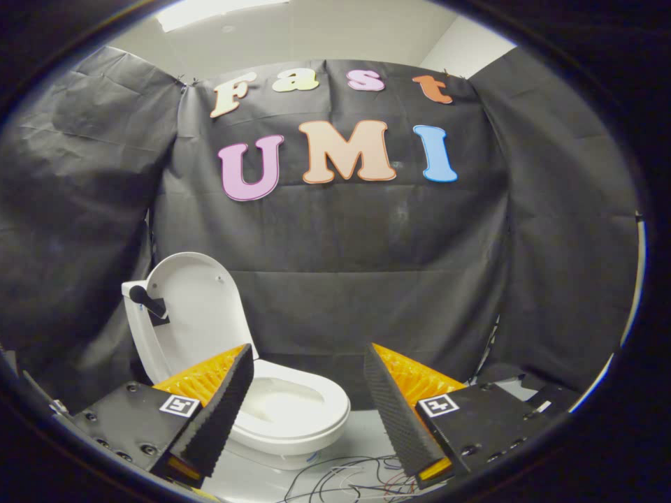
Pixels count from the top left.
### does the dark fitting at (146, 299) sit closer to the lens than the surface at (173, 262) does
Yes.

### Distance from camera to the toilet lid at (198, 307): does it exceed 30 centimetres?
Yes.

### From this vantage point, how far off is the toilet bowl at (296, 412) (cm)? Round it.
Around 41 centimetres.

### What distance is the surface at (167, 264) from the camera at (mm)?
Around 428 millimetres.

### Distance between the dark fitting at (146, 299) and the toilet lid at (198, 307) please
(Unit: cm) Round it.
Around 19 centimetres.

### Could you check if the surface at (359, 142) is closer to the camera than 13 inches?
No.

